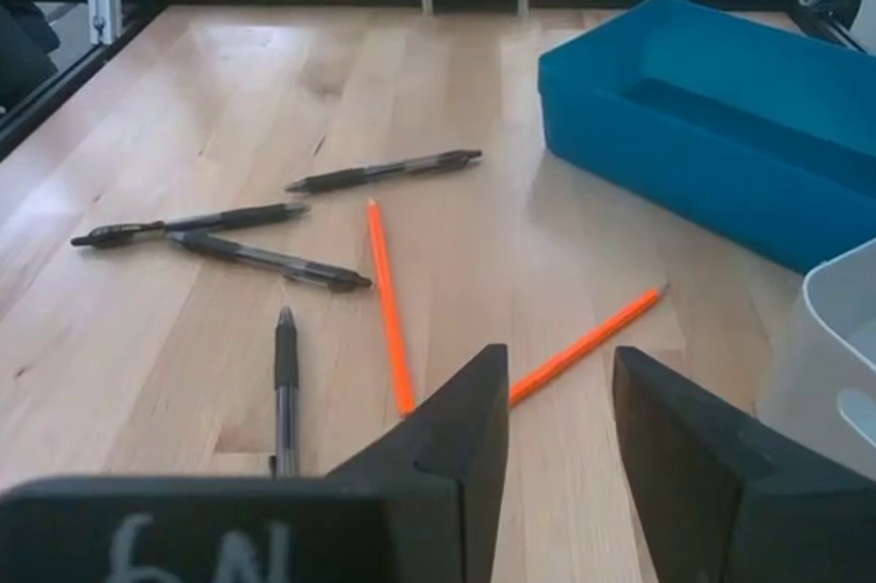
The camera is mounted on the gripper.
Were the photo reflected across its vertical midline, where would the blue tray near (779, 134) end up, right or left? left
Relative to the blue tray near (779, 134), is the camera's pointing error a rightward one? no
